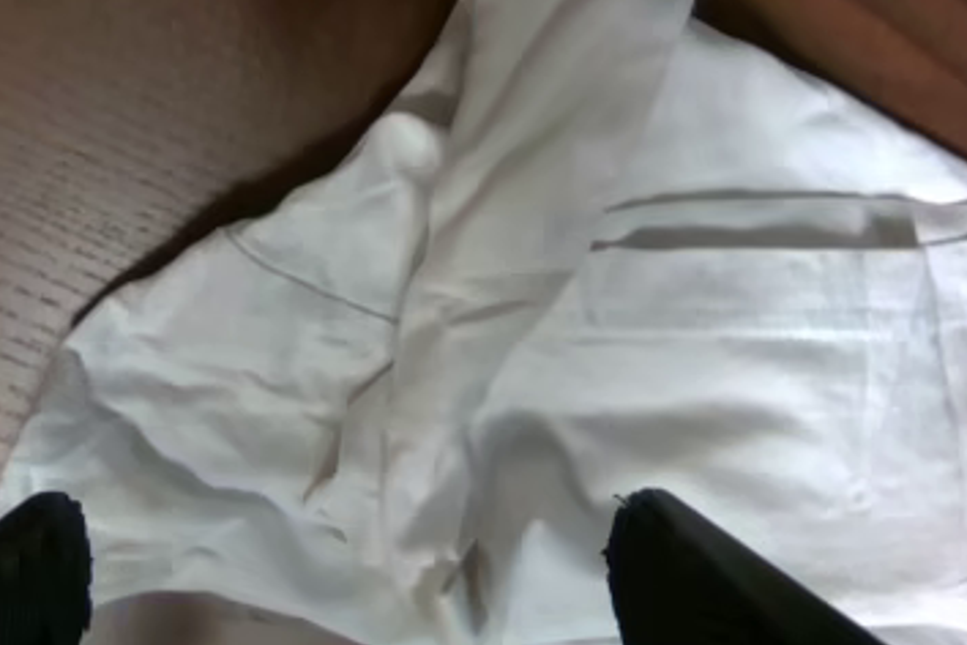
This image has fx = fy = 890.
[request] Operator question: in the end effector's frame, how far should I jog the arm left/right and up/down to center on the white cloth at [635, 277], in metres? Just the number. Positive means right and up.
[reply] 0.067, -0.032
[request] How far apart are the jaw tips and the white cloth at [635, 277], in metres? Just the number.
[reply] 0.136
